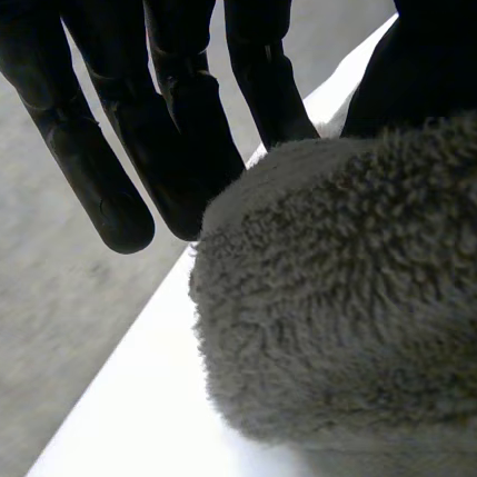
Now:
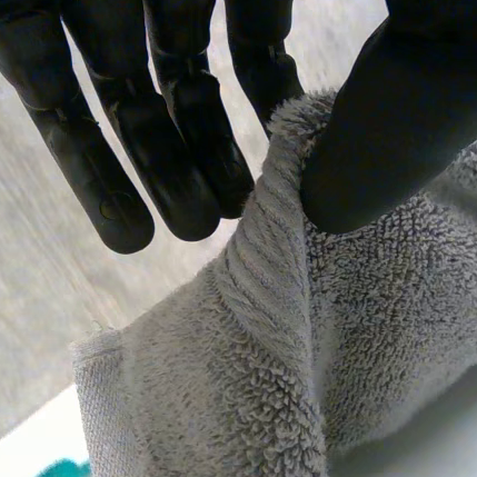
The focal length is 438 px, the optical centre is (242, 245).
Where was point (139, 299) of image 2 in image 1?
[32, 392]
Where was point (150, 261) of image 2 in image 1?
[32, 332]
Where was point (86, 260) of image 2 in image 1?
out of view
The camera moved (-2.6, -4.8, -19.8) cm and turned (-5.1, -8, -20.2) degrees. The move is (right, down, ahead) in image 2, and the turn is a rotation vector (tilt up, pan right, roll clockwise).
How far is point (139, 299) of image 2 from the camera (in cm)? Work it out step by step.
Same point in image 1: (32, 392)
Lens distortion: small
Without the rotation = (32, 392) rotated by (5.1, 8, 20.2) degrees = (77, 279)
Shift in x = 77 - 139 = -62 px
Pixels from centre = 77 - 242 = -165 px
Depth = (focal length × move right - pixels from centre × move ahead) / shift = (438 × (-2.6) - (-165) × (-19.8)) / (-62) = (-1138.8 - 3267) / (-62) = -4405.8 / (-62) = 71.1 cm
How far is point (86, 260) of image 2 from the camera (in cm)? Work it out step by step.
Same point in image 1: out of view, so can't triangulate
Depth ≈ 66.0 cm
